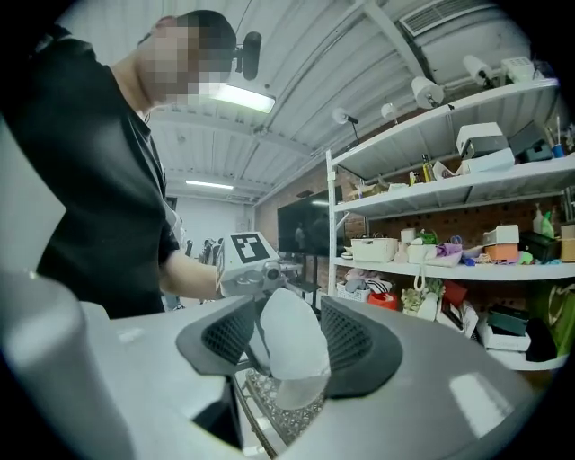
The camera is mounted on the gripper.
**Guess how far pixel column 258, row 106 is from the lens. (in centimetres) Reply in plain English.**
The distance from the camera to pixel column 258, row 106 is 105.7 centimetres.

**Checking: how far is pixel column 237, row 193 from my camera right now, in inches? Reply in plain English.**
Seen from the camera, pixel column 237, row 193 lies at a depth of 160.3 inches.

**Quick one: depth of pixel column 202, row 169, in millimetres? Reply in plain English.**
The depth of pixel column 202, row 169 is 2802 millimetres.

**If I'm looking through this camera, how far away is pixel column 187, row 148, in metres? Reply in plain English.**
Pixel column 187, row 148 has a depth from the camera of 1.989 metres.

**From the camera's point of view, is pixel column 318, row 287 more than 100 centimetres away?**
yes

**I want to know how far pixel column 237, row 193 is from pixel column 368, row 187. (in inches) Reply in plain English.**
Taking depth into account, pixel column 237, row 193 and pixel column 368, row 187 are 155.1 inches apart.

